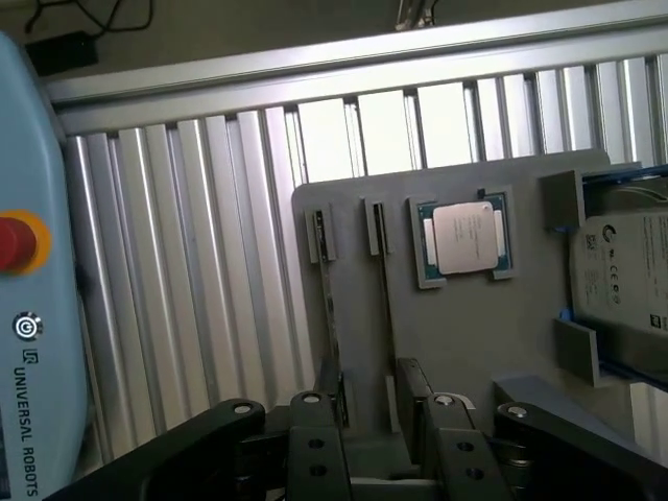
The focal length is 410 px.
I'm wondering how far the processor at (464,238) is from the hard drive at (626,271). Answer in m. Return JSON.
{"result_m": 0.085}
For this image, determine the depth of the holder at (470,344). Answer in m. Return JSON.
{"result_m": 0.271}
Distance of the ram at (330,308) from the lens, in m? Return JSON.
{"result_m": 0.267}
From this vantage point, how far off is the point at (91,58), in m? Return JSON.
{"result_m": 1.124}
